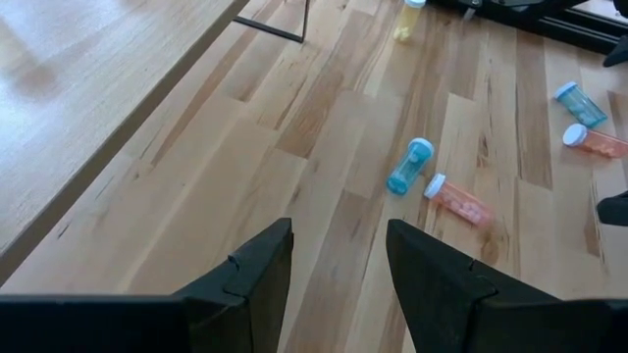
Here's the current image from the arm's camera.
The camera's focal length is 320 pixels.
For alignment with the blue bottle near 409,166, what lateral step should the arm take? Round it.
right: 9 centimetres

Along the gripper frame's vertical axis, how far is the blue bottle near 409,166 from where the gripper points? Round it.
down: 4 centimetres

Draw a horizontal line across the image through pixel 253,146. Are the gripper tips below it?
yes

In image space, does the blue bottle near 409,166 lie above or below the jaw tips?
above

